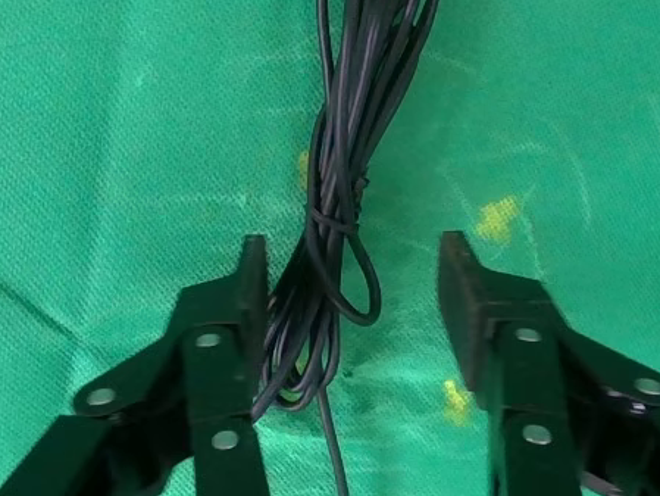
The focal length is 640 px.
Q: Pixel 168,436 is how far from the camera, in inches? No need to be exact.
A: about 4 in
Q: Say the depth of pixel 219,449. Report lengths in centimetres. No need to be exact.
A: about 9 cm
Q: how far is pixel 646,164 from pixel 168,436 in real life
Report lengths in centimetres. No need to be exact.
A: about 16 cm
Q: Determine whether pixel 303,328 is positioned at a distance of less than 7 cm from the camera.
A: no
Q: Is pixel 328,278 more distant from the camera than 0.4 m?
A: no
